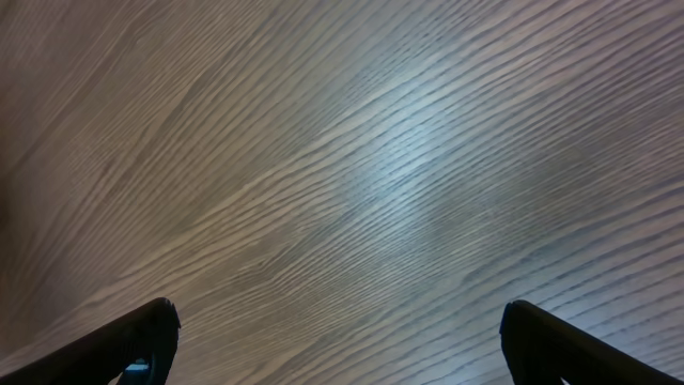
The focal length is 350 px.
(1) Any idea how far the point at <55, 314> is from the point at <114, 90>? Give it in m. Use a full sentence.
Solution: The Euclidean distance from the point at <55, 314> to the point at <114, 90> measures 0.323 m.
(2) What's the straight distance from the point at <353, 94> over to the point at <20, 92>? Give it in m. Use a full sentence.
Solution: Measured in 3D, the distance from the point at <353, 94> to the point at <20, 92> is 0.457 m.
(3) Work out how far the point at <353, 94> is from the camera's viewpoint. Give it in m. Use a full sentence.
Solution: Looking through the camera, the point at <353, 94> is about 0.296 m away.
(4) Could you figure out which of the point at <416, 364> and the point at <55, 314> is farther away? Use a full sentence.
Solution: Of the pair the point at <416, 364> and the point at <55, 314>, the one farther out is the point at <55, 314>.
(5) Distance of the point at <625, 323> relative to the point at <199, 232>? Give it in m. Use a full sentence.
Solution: The real-world distance between the point at <199, 232> and the point at <625, 323> is approximately 0.377 m.
